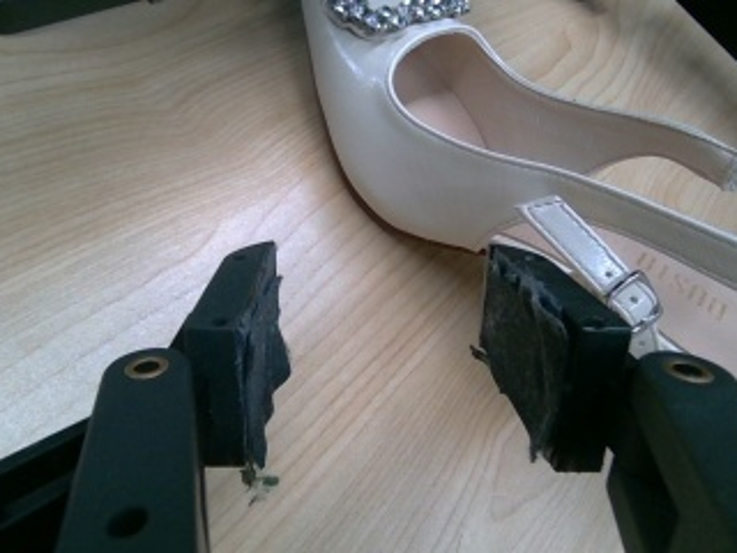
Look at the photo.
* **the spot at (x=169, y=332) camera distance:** 143mm
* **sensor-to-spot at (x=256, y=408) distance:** 87mm
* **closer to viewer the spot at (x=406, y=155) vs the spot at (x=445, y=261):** the spot at (x=406, y=155)
